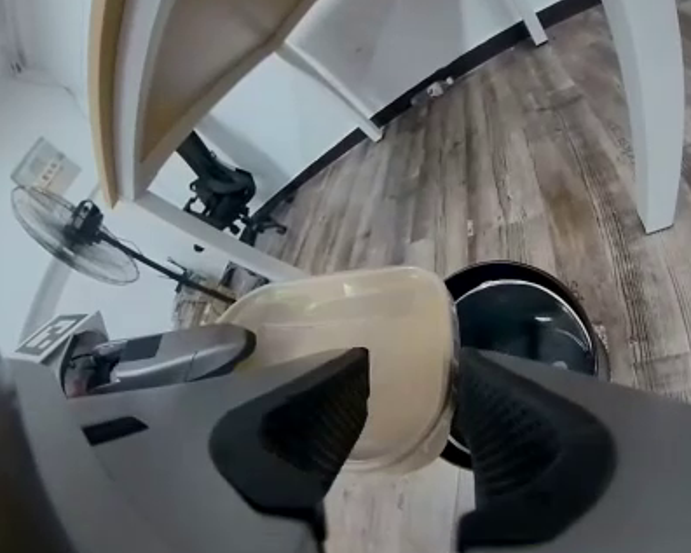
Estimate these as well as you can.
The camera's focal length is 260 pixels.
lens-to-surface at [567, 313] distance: 22.5 centimetres.
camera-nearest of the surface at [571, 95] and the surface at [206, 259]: The surface at [571, 95].
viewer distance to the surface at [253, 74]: 137.4 centimetres.
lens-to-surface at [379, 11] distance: 86.6 centimetres.
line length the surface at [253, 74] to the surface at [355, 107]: 71.6 centimetres.
